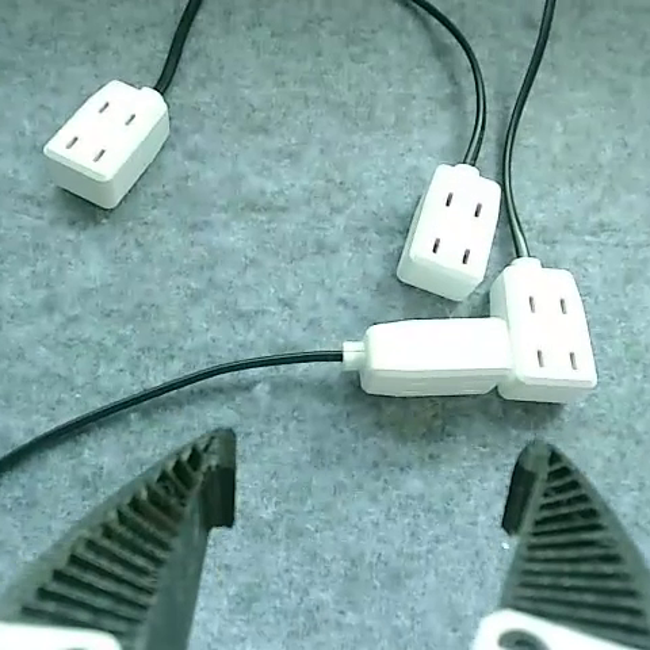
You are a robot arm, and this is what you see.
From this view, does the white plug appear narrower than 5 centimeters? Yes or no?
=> yes
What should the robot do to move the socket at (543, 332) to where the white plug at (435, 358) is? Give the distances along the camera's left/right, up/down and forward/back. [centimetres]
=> left 4.1, down 0.9, back 1.1
